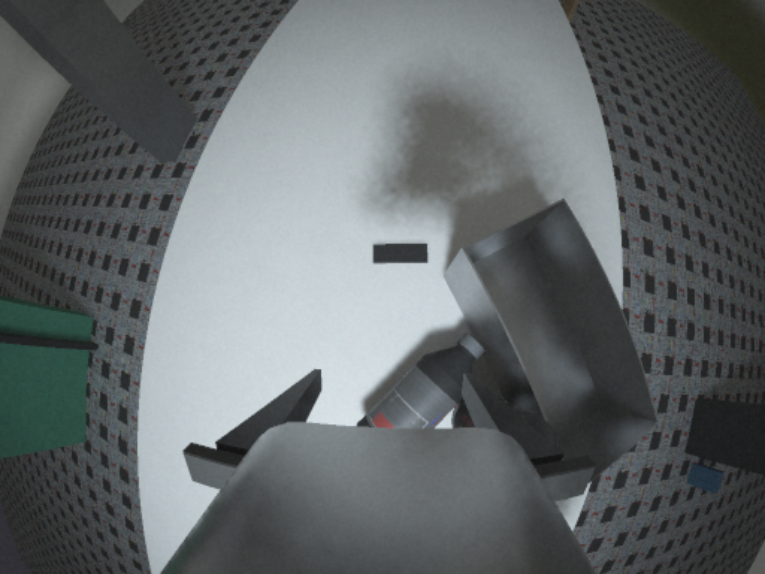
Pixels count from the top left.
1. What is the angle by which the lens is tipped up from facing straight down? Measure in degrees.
11 deg
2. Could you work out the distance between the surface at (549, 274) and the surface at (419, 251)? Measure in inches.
7 inches
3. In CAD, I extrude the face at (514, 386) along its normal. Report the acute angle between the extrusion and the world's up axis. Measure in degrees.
90 deg
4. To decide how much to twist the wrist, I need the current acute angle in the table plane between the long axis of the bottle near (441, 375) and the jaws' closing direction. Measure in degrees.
48 deg
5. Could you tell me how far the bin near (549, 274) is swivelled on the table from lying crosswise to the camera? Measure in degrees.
64 deg
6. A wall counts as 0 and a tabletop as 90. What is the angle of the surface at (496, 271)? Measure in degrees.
90 deg
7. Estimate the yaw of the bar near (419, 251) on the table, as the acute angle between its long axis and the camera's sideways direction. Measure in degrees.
0 deg
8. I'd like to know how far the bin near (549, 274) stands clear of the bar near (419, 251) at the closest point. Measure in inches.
1 inch
